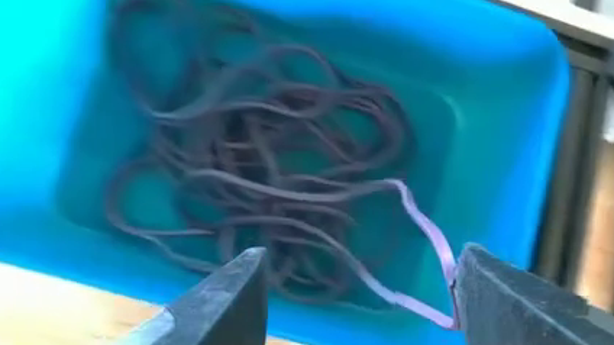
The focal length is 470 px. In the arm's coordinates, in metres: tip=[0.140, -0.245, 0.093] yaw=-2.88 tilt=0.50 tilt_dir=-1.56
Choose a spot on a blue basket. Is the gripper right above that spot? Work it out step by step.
Blue basket: pixel (503, 70)
Where the gripper would land: (318, 256)
Offset right in the picture: about 0.071 m
Offset up in the picture: about 0.075 m
Picture right, in the arm's axes = (cos(yaw), sin(yaw)) = (cos(-2.88), sin(-2.88)) = (-0.966, -0.259)
Picture up, in the arm's axes = (-sin(yaw), cos(yaw)) = (0.259, -0.966)
Move = offset right * picture right + offset up * picture up = 0.071 * (-0.966, -0.259) + 0.075 * (0.259, -0.966) = (-0.049, -0.091) m
Goal = tip + move = (0.140, -0.245) + (-0.049, -0.091) = (0.091, -0.336) m
Length of the move = sqrt((-0.049)^2 + (-0.091)^2) = 0.103 m
Lined up (within 0.02 m)? 0.103 >= 0.02, so no
